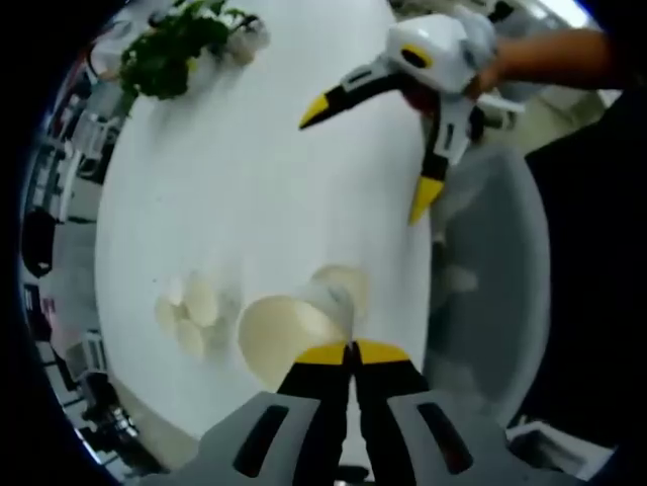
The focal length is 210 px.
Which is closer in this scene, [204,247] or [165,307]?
[165,307]

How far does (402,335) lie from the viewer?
1.045 ft

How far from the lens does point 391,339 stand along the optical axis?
1.050 ft

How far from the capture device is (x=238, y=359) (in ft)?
1.11

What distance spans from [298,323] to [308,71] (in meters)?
0.52

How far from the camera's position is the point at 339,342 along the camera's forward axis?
0.10 meters

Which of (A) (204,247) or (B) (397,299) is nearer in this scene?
(B) (397,299)

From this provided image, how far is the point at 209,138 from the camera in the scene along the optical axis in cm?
37.2

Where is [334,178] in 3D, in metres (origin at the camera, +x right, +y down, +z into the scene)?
(-0.018, -0.115, 0.341)

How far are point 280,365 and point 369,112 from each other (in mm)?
406

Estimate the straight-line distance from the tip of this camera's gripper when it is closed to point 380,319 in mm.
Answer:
215

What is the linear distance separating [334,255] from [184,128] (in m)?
0.53

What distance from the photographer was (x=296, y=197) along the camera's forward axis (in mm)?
344

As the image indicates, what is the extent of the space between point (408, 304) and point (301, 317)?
0.26 m

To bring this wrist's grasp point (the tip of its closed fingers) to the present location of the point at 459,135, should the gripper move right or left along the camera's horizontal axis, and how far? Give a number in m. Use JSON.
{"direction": "right", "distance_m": 0.102}

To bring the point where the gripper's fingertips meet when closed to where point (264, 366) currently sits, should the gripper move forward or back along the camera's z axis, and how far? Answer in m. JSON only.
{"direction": "back", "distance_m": 0.025}

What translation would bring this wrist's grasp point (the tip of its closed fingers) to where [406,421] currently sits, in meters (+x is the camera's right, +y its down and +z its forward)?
(0.021, 0.000, -0.078)

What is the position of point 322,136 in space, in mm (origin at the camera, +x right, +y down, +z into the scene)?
(-40, -201, 347)

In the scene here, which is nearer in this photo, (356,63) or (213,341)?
(213,341)

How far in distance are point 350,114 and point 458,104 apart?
0.832 ft

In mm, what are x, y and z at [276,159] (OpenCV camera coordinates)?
(-124, -161, 352)

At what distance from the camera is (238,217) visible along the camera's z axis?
352 millimetres

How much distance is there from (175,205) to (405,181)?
487 mm

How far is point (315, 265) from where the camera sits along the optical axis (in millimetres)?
336

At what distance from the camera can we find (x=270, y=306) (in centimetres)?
10.1
